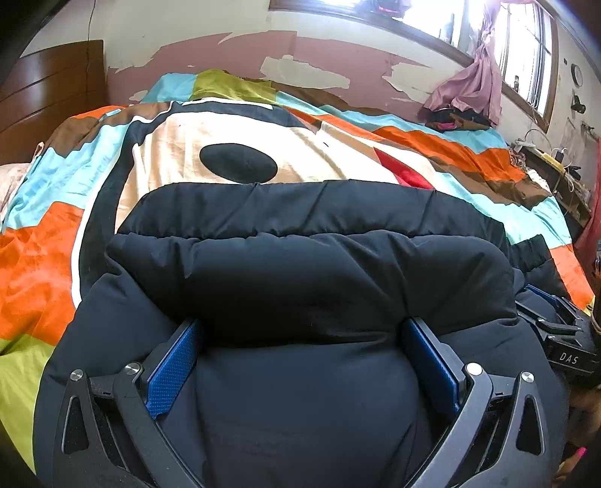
[INFO] depth to the spot at pixel column 115, row 194: 214 mm
[INFO] est. distance the padded navy jacket at column 308, row 278 to the patchwork bedspread at column 443, row 150: 712 mm
[INFO] the padded navy jacket at column 308, row 278 distance to camera: 99 mm
[INFO] the spot at pixel column 239, row 311 depth from viewpoint: 102 mm
[INFO] depth of the patchwork bedspread at column 443, row 150: 559 mm
[INFO] depth of the spot at pixel column 294, row 101: 582 mm
[INFO] the spot at pixel column 335, row 349 distance from viewpoint: 100 mm
[INFO] more remote of the spot at pixel column 196, row 175 and the spot at pixel column 405, row 122: the spot at pixel column 405, row 122
